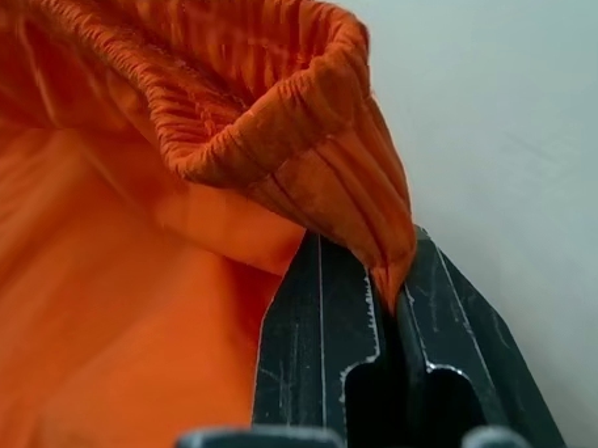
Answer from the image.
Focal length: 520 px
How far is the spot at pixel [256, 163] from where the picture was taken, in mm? about 64 millimetres
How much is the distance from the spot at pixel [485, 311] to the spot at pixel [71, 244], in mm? about 163 millimetres
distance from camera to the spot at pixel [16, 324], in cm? about 18.1 centimetres
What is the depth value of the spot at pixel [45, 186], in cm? about 20.8 centimetres
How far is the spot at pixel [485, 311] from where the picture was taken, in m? about 0.063 metres
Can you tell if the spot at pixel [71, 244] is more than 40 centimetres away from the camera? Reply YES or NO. NO
